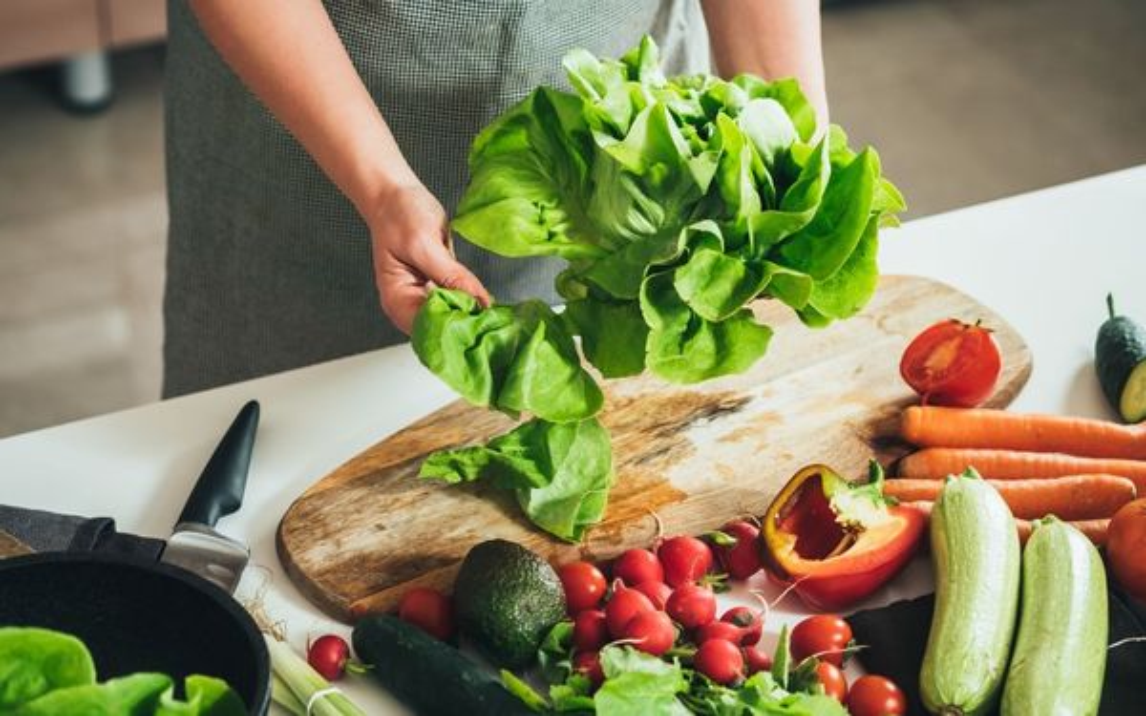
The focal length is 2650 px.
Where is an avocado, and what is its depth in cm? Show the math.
Position in the image: (507, 602)
Edges: (493, 541), (520, 667)
Apparent size = √((520 - 493)² + (667 - 541)²) = 129 px
True size ≈ 8.0 cm
Distance from the camera = focal length × true size / apparent size = 2650 × 8.0 / 129 = 164.3 cm
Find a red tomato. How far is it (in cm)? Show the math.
Position in the image: (952, 363)
Edges: (900, 365), (1001, 361)
Apparent size = √((1001 - 900)² + (365 - 361)²) = 101 px
True size ≈ 7.0 cm
Distance from the camera = focal length × true size / apparent size = 2650 × 7.0 / 101 = 183.7 cm
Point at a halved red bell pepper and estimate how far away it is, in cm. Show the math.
Position in the image: (837, 537)
Edges: (763, 541), (923, 529)
Apparent size = √((923 - 763)² + (541 - 529)²) = 160 px
True size ≈ 10.4 cm
Distance from the camera = focal length × true size / apparent size = 2650 × 10.4 / 160 = 172.2 cm
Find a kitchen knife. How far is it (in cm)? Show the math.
Position in the image: (214, 506)
Edges: (199, 575), (247, 403)
Apparent size = √((247 - 199)² + (575 - 403)²) = 179 px
True size ≈ 11.5 cm
Distance from the camera = focal length × true size / apparent size = 2650 × 11.5 / 179 = 170.3 cm
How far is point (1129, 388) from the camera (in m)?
1.861
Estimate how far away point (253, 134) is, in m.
2.059
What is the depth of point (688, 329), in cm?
167.9
